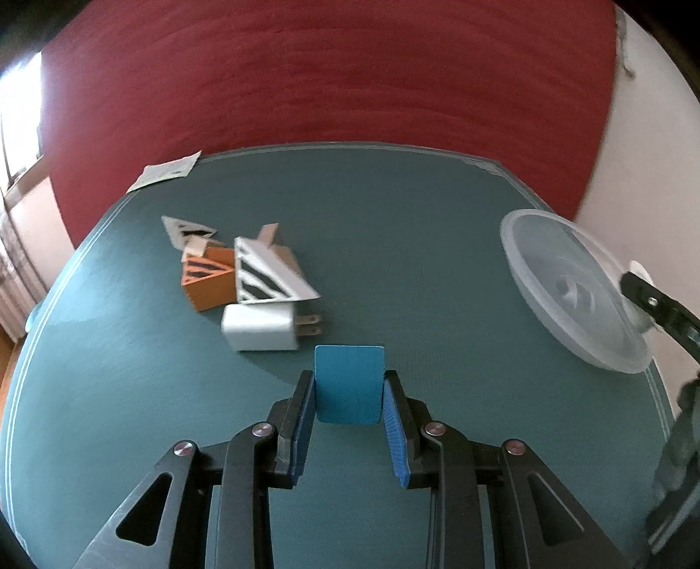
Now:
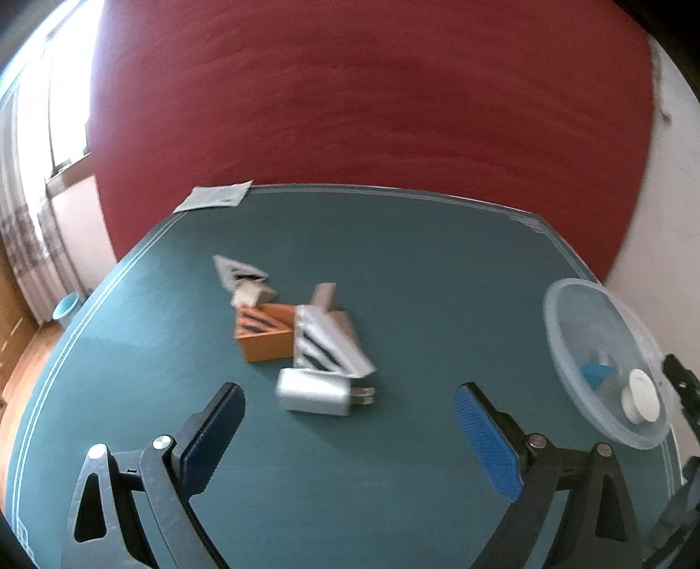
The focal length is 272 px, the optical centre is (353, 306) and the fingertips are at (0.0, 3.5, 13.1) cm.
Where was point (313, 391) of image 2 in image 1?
[257, 323]
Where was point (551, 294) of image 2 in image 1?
[508, 223]
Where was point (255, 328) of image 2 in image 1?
[200, 273]
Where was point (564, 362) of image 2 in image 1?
[529, 285]
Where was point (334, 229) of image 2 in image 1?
[284, 181]
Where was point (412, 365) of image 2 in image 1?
[363, 295]
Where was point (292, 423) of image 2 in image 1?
[241, 362]
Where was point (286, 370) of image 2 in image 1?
[230, 306]
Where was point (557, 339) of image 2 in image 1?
[520, 265]
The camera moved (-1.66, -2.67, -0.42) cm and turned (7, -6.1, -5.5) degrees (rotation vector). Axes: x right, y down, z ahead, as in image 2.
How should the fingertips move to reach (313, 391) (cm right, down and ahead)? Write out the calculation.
In image 1: (257, 323)
Lens distortion: too large to triangulate
Estimated depth ≈ 15.1 cm
Right of the camera ≈ -2.3 cm
Down from the camera ≈ 4.9 cm
From the fingertips = (right, down, depth) − fingertips = (-2.3, 4.9, 15.1) − (0.0, 3.5, 13.1) = (-2.3, 1.4, 2.0) cm
Is that point where the fingertips would close? no
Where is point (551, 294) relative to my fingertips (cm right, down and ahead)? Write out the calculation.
In image 1: (508, 223)
Lens distortion: too large to triangulate
Estimated depth ≈ 21.7 cm
Right of the camera ≈ 19.8 cm
Down from the camera ≈ -1.2 cm
From the fingertips = (right, down, depth) − fingertips = (19.8, -1.2, 21.7) − (0.0, 3.5, 13.1) = (19.8, -4.7, 8.6) cm
Is that point where the fingertips would close? no
